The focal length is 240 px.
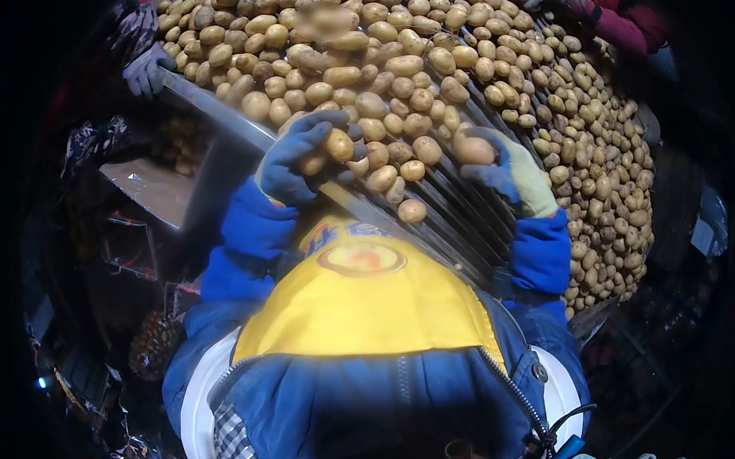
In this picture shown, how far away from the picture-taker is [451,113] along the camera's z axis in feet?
1.19

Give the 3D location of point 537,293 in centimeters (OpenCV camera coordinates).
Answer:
(26.0, 9.3, 29.2)

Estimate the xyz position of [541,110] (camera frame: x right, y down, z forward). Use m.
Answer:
(0.365, -0.274, 0.371)

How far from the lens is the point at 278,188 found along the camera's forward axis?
0.897 ft

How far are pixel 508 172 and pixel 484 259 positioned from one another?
27.9 centimetres

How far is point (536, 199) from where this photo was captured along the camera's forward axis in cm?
26.3

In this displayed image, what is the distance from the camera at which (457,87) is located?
0.33 m

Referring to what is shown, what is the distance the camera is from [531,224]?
0.885 feet

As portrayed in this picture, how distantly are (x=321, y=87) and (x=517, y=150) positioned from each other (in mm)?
294

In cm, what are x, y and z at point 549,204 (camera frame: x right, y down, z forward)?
(24.5, -4.2, 25.8)

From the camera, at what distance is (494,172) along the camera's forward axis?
292 millimetres

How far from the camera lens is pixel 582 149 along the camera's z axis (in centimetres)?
37.8

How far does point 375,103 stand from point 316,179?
0.493 ft

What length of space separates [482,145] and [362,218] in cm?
24.3

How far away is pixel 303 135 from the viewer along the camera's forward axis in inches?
9.89

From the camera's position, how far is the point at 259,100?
0.30 metres

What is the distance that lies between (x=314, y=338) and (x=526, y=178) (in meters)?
0.31
